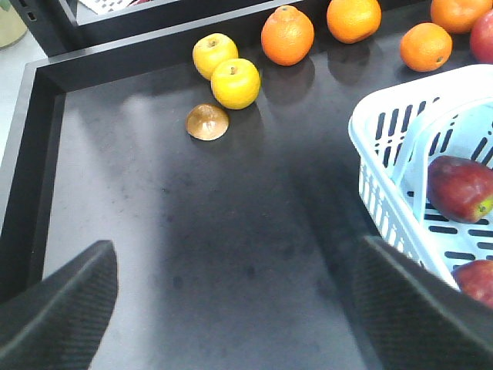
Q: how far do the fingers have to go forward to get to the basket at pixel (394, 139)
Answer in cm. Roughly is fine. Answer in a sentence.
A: The gripper's remaining advance to be level with the basket at pixel (394, 139) is 35 centimetres.
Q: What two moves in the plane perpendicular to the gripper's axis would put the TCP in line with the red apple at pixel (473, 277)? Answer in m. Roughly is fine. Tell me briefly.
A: You'd move 0.23 metres to the right and 0.17 metres down.
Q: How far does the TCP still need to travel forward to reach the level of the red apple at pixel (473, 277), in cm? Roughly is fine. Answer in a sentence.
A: Along the gripper's pointing direction, the red apple at pixel (473, 277) lies ahead of the fingertips by 21 centimetres.
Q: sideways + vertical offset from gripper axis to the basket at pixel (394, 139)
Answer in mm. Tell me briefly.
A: Go 198 millimetres to the right and 68 millimetres down.
